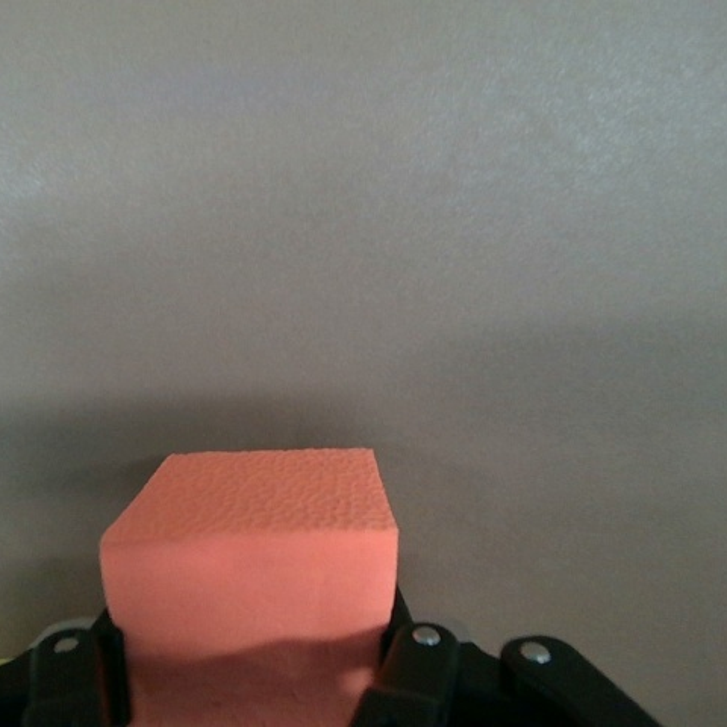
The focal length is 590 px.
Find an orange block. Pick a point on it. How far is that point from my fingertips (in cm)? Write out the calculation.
Where the fingertips would meet: at (264, 579), depth ≈ 16.4 cm
Orange block: at (250, 561), depth ≈ 11.9 cm
Forward = object depth − fingertip depth = 11.9 − 16.4 = -4.5 cm
Right of the fingertips ≈ 0.0 cm
Down from the fingertips ≈ -2.0 cm
Distance = √(forward² + right² + down²) = √((-4.5)² + 0.0² + (-2.0)²) = 4.9 cm
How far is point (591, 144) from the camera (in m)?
0.172
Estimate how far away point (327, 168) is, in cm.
17.8
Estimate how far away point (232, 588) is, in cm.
12.1
